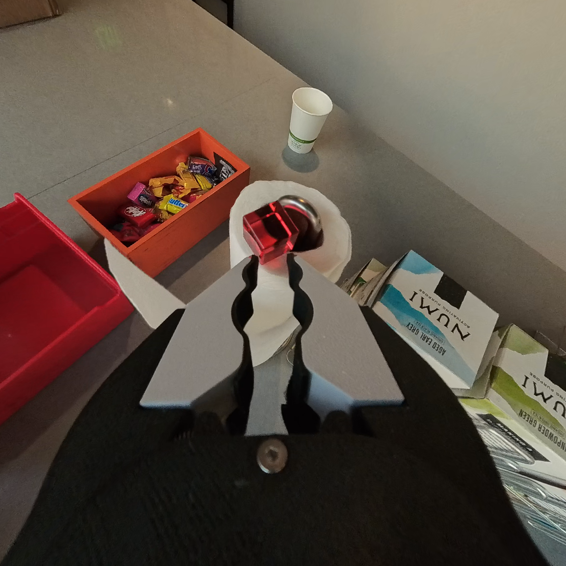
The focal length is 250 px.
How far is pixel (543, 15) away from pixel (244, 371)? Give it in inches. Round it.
The segment joining pixel (543, 15) and pixel (244, 371) has a length of 84in.
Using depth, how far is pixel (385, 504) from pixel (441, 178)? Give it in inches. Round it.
The straight-line distance between pixel (385, 504) and pixel (441, 178) is 97in.
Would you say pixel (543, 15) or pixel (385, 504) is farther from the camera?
Checking pixel (543, 15) against pixel (385, 504), the farther from the camera turns out to be pixel (543, 15).
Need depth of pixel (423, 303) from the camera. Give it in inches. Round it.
From the viewpoint of this photo, pixel (423, 303) is 8in away.
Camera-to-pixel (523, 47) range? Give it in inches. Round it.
Measured from the camera, pixel (523, 47) is 52in away.
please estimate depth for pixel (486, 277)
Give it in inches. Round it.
The z-distance from the camera to pixel (486, 277) is 23in.
